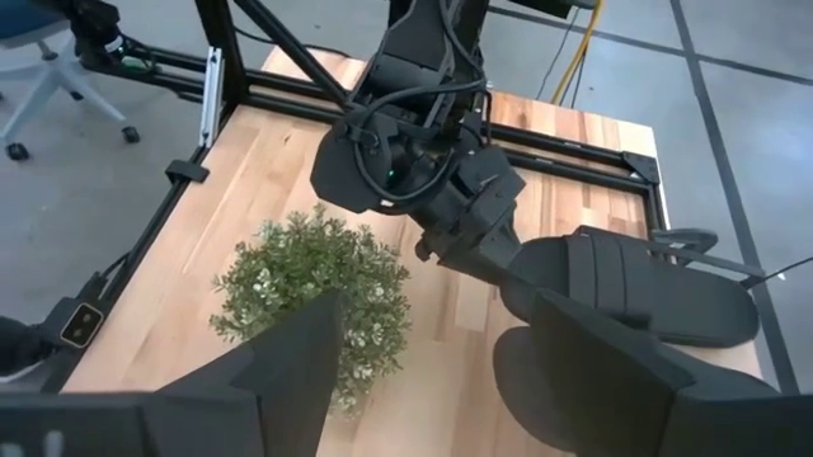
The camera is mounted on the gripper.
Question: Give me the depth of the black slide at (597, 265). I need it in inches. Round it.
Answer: 15 inches

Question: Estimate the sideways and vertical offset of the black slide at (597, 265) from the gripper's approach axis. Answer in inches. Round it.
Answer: right 7 inches, down 4 inches

